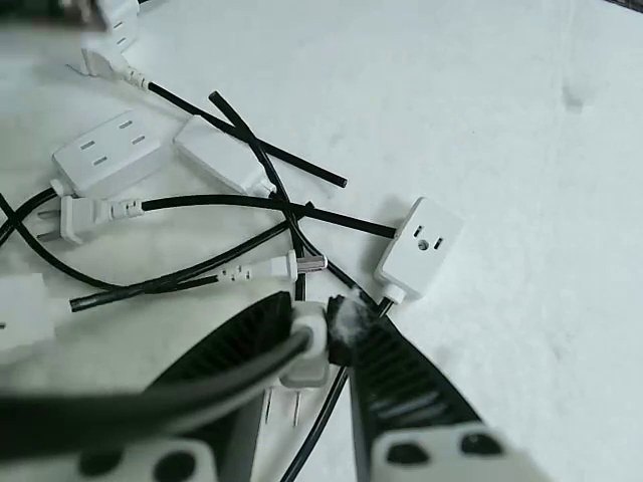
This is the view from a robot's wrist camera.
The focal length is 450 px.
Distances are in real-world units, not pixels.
### how far is it the point at <305, 101> to the point at <120, 135>
Use a full sentence.
The point at <305, 101> and the point at <120, 135> are 110 millimetres apart.

### From where this photo was taken, how far away is the point at <120, 135>? Use a full sentence.
The camera is separated from the point at <120, 135> by 231 millimetres.

### Guess how far the point at <72, 180> is from the lens. Use a full sentence.
Along the camera's viewing axis, the point at <72, 180> is 219 millimetres out.

### Give the 3D distance separating the point at <381, 268> and the point at <72, 180>. Use a full sentence.
From the point at <381, 268> to the point at <72, 180> it is 155 millimetres.

### The point at <628, 41> vs the point at <305, 101>: is the first one farther from the camera?
yes

### Could you figure out which of the point at <240, 278> and the point at <521, 95> is farther away? Use a full sentence.
When the point at <240, 278> and the point at <521, 95> are compared by camera distance, the farther is the point at <521, 95>.

### How far is the point at <381, 268> from where the picture was taken? Use a full sentence.
The image puts the point at <381, 268> at a depth of 225 millimetres.

